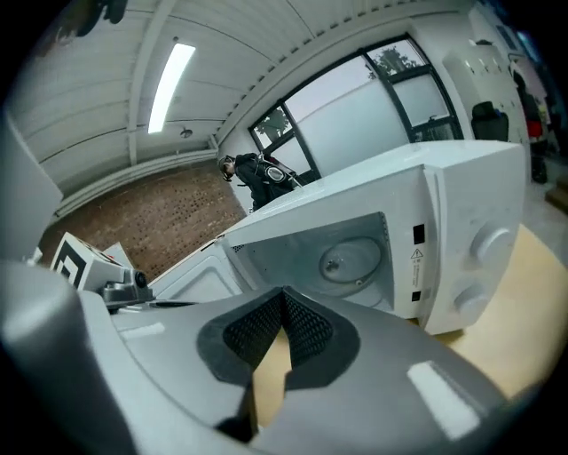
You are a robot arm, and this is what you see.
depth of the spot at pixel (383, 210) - 108 mm
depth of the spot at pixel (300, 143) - 2111 mm
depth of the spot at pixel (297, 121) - 1976 mm
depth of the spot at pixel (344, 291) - 243 mm
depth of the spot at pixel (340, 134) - 1755 mm
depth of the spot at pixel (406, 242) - 110 mm
